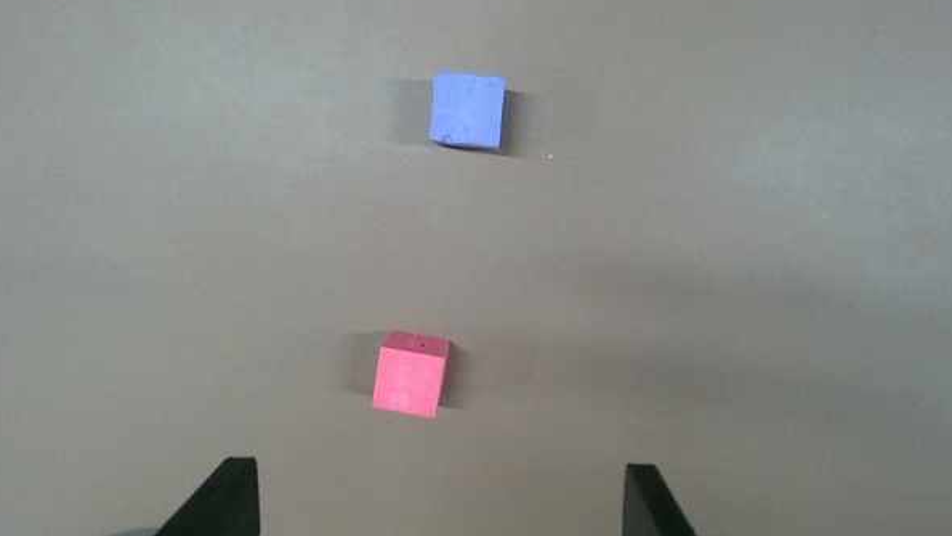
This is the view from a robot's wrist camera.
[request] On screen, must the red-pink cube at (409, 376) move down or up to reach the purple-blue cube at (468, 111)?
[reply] Up
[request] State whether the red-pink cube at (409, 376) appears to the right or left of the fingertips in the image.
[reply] Left
